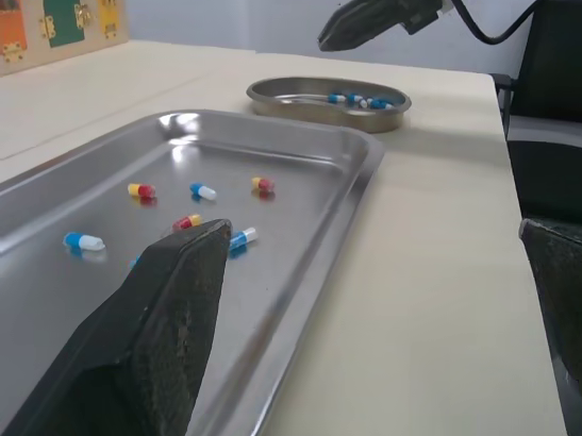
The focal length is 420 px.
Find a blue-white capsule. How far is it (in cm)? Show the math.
Location: (77, 240)
Edge pixels: (64, 238), (105, 246)
Apparent size = √((105 − 64)² + (246 − 238)²) = 42 px
Actual size ≈ 2.3 cm
Distance = focal length × actual size / apparent size = 420 × 2.3 / 42 = 23.0 cm
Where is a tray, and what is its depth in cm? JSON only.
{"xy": [322, 166], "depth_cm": 34.4}
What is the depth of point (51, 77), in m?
0.536
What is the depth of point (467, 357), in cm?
18.5
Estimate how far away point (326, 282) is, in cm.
18.5
